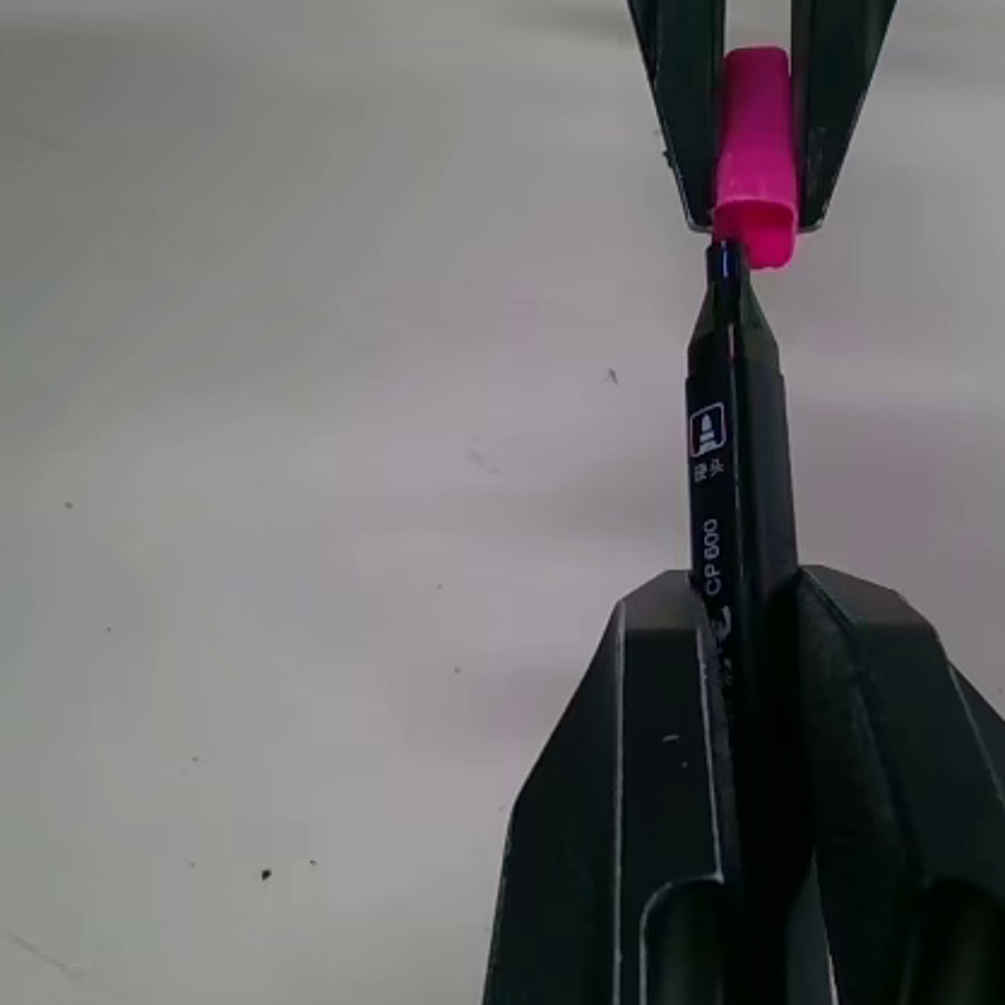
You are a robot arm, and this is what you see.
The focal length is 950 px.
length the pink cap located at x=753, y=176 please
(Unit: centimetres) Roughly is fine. 3
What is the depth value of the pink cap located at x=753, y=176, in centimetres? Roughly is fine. 12
